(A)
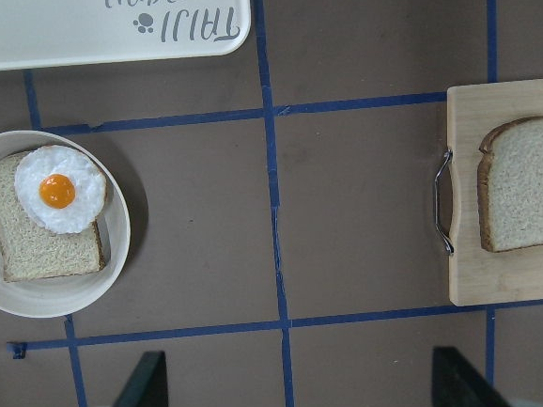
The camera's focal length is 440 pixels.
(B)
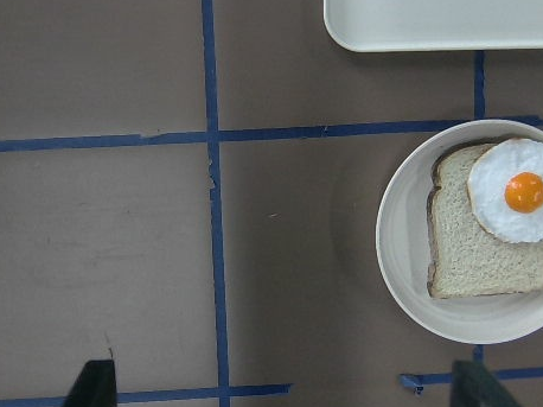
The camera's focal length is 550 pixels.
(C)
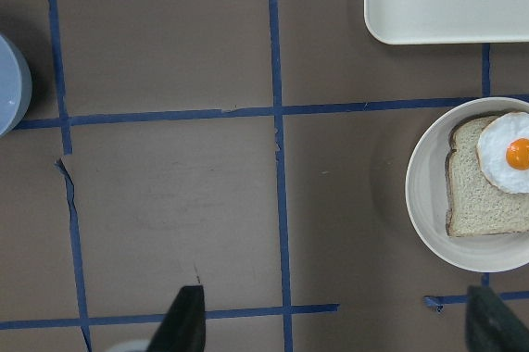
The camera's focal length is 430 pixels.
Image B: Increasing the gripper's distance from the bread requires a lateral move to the left.
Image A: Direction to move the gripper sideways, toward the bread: right.
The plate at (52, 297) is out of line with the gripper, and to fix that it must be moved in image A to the right.
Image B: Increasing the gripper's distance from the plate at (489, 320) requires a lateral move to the left.
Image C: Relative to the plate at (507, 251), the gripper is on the left.
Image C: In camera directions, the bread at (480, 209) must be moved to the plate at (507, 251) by 0.037m to the right, 0.051m down and 0.012m forward.
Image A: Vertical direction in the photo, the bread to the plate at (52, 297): down.
